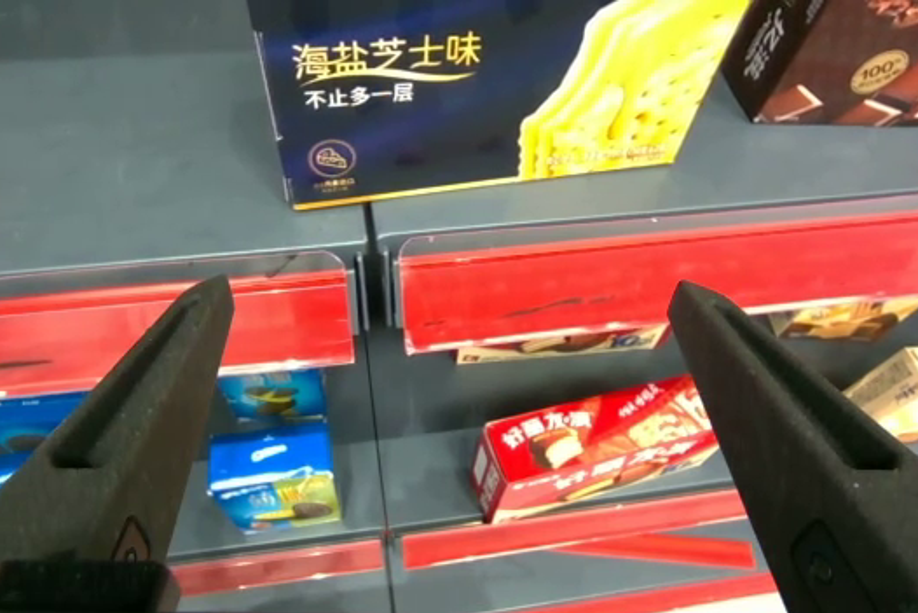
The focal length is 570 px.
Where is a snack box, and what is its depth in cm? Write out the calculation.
Location: (442, 95)
Edge pixels: (271, 104), (698, 104)
Span in pixels = 698 - 271 = 427 px
True span ~ 16.2 cm
Depth = focal length * true span / span in pixels = 570 * 16.2 / 427 = 21.6 cm
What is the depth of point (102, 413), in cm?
8.4
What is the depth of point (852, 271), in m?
0.25
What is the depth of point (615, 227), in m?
0.23
